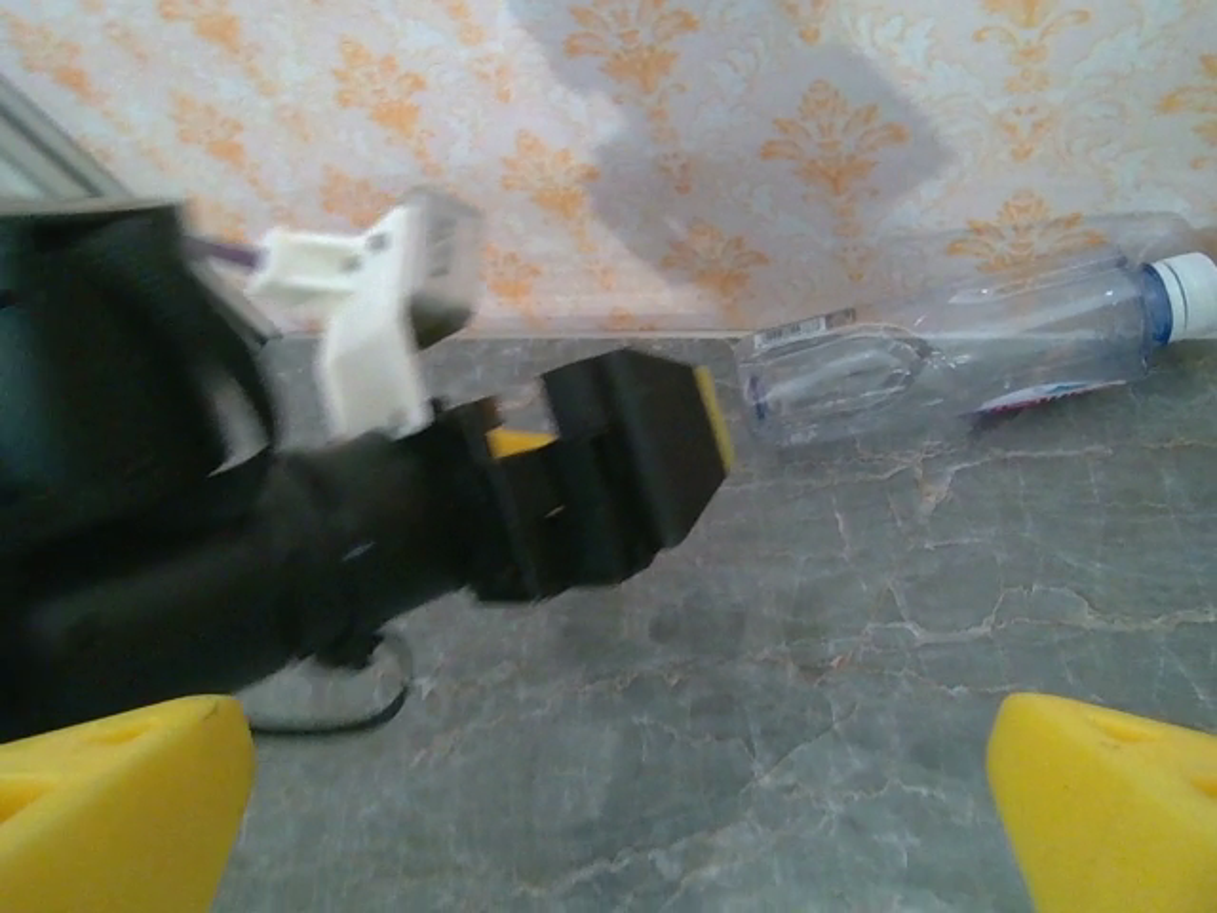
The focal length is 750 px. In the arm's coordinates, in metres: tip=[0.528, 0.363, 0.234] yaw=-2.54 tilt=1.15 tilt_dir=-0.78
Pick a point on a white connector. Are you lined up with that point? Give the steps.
White connector: pixel (364, 324)
Where the gripper would land if lowered straight down: (866, 908)
Error right in the picture ~ -0.094 m
Error up in the picture ~ 0.139 m
Picture right, in the arm's axes = (cos(yaw), sin(yaw)) = (cos(-2.54), sin(-2.54)) = (-0.824, -0.566)
Picture up, in the arm's axes = (-sin(yaw), cos(yaw)) = (0.566, -0.824)
Move = error right * picture right + error up * picture up = -0.094 * (-0.824, -0.566) + 0.139 * (0.566, -0.824) = (0.156, -0.061) m
Goal = tip + move = (0.528, 0.363) + (0.156, -0.061) = (0.684, 0.302) m
Distance to move = sqrt(0.156**2 + (-0.061)**2) = 0.168 m
Lined up (within 0.02 m)? 0.168 >= 0.02, so no
